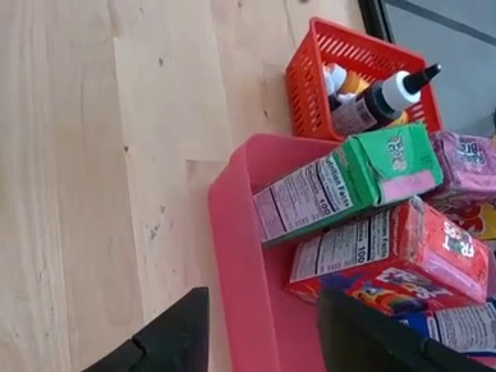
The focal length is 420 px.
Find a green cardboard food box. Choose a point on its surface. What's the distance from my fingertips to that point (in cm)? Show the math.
Where the fingertips would meet: pixel (262, 302), depth ≈ 10.9 cm
Green cardboard food box: pixel (380, 170), depth ≈ 23.4 cm
Forward = object depth - fingertip depth = 23.4 - 10.9 = 12.5 cm
Right of the fingertips ≈ 7.9 cm
Down from the fingertips ≈ -5.3 cm
Total distance = √(forward² + right² + down²) = √(12.5² + 7.9² + (-5.3)²) = 15.7 cm
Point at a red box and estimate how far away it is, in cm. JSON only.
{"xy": [400, 257], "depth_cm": 23.2}
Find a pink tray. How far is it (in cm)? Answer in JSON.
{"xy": [278, 366], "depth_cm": 23.5}
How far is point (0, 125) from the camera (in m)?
0.256
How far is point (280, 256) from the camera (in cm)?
33.2
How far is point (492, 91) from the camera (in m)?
2.390
